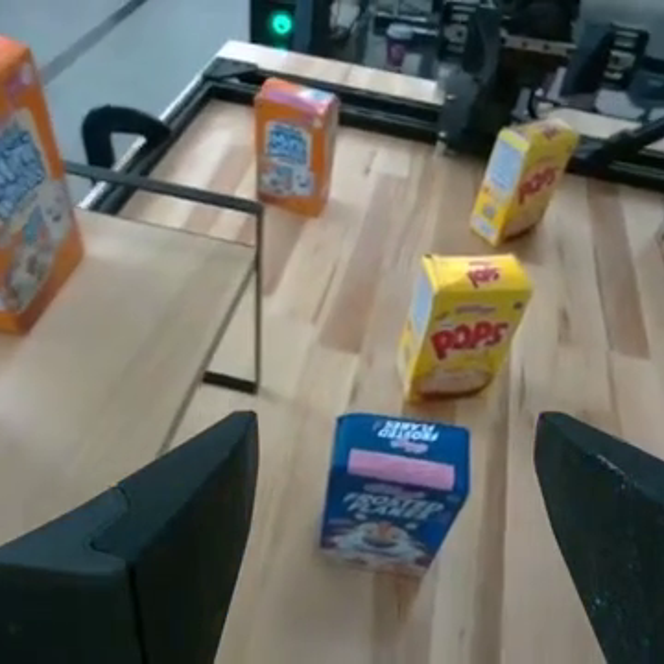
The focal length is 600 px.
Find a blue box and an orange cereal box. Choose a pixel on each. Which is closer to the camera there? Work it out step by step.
Blue box: at (397, 487), depth ~ 31.3 cm
Orange cereal box: at (296, 109), depth ~ 56.1 cm
Depths: 31.3 < 56.1
Closer to the camera: blue box
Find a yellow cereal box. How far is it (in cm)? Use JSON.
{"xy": [471, 294], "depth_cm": 41.4}
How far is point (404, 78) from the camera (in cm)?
89.2
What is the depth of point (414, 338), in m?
0.462
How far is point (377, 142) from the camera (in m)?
0.765
